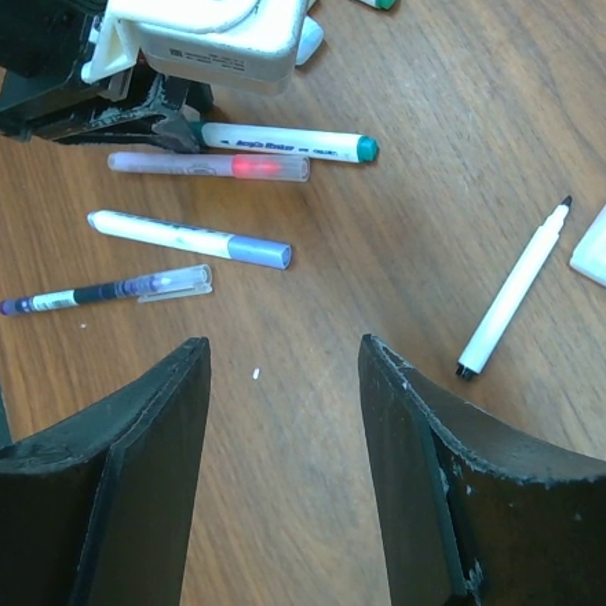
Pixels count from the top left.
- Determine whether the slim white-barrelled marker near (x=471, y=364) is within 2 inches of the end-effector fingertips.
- No.
